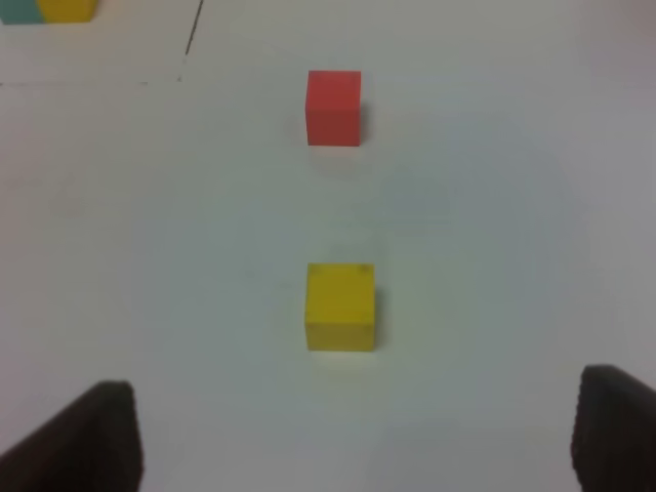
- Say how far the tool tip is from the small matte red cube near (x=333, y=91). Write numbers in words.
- Three hundred sixty-four millimetres
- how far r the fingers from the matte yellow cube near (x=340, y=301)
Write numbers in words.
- Two hundred thirty-four millimetres
